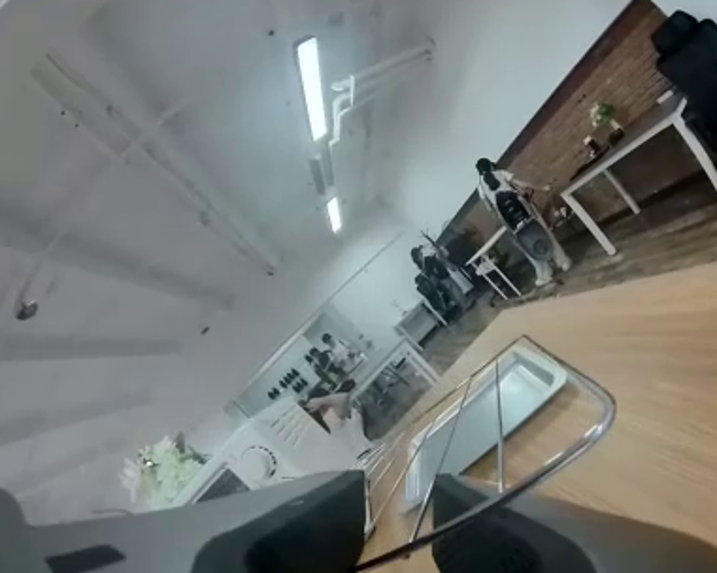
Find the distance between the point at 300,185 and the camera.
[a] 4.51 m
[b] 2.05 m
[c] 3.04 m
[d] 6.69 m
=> a
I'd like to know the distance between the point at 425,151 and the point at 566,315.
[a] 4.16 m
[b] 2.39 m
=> a
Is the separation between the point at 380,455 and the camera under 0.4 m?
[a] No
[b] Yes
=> a
